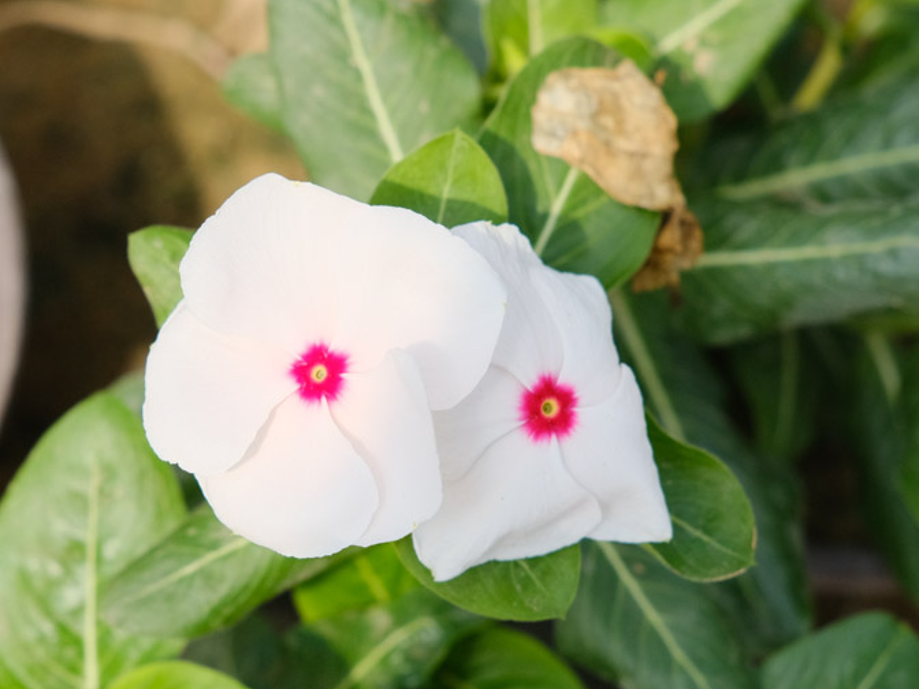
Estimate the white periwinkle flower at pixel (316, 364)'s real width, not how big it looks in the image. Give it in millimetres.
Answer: 42 mm
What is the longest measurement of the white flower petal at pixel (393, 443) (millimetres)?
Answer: 20 mm
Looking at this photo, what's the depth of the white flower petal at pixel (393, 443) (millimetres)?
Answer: 226 mm
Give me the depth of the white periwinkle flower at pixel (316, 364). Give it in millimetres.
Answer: 235 mm
